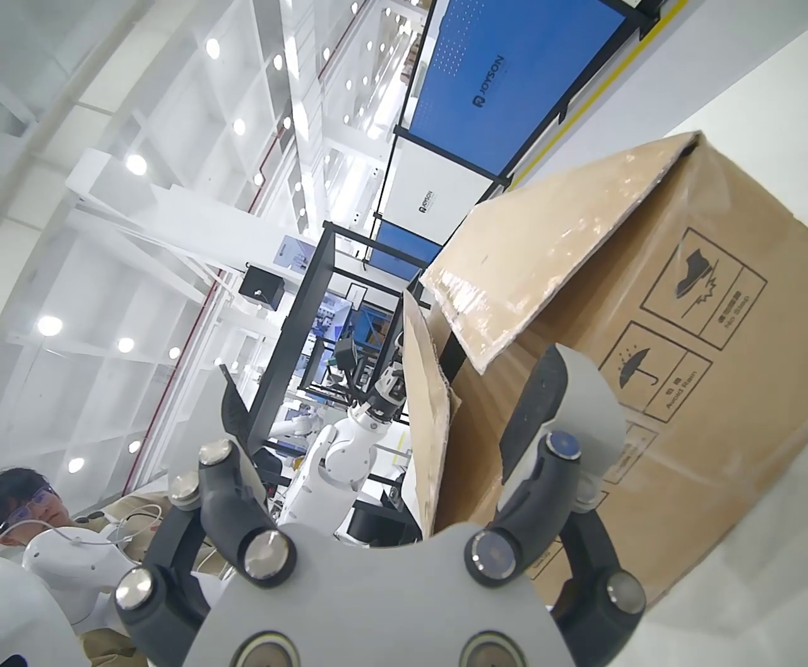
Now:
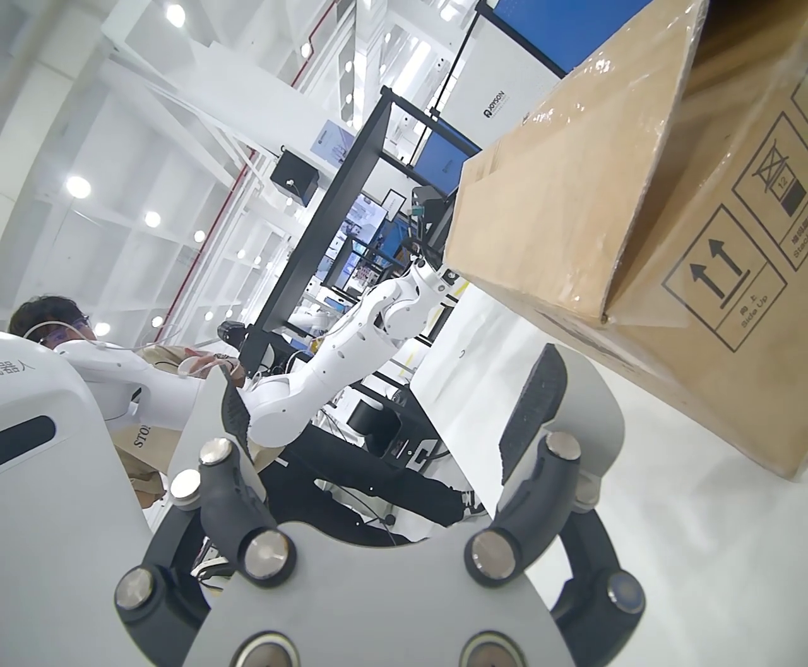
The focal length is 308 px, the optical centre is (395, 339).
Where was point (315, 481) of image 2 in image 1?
hidden
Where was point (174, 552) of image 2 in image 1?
on the gripper
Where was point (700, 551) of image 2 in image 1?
out of view
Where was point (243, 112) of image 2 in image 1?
[206, 240]
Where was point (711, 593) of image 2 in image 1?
out of view
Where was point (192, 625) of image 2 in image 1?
on the gripper
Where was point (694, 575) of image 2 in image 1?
out of view
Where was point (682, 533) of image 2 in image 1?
out of view
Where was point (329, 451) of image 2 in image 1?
hidden
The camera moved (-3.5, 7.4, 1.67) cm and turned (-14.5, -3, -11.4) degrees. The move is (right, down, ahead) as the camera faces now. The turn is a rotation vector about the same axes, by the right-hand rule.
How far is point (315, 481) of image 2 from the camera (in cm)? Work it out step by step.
In image 1: hidden, so can't triangulate
Depth ≈ 82.8 cm
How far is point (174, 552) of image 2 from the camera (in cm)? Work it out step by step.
In image 1: it moves with the camera, so can't triangulate
Depth ≈ 7.1 cm
